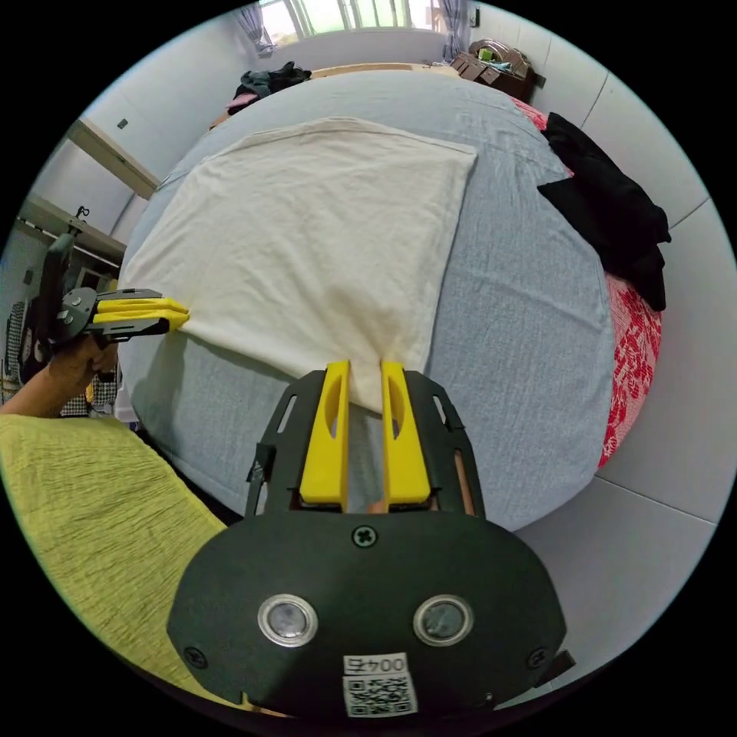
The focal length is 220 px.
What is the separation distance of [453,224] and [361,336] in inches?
7.70

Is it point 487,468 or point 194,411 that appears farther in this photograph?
point 194,411

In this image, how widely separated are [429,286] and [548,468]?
27.4 centimetres

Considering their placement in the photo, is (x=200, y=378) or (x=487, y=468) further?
(x=200, y=378)

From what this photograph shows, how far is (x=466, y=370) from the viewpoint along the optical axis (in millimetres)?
221

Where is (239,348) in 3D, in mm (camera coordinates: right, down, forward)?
(-165, -34, 243)

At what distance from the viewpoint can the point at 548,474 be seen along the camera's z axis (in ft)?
0.665

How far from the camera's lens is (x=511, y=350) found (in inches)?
8.52

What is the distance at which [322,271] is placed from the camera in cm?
24.0

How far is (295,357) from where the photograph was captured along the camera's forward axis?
0.773 ft

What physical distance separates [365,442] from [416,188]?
0.347 metres

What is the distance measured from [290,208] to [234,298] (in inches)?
6.25

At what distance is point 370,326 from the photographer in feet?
0.756

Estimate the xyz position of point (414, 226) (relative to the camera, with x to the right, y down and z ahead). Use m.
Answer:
(0.057, -0.188, 0.231)

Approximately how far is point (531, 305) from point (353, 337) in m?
0.226

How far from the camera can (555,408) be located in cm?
20.7

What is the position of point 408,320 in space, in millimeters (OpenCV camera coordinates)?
(42, -59, 225)

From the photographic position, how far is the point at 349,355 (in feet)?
0.753

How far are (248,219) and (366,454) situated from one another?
39.0cm

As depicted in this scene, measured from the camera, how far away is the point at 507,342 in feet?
0.713

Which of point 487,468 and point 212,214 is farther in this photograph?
point 212,214
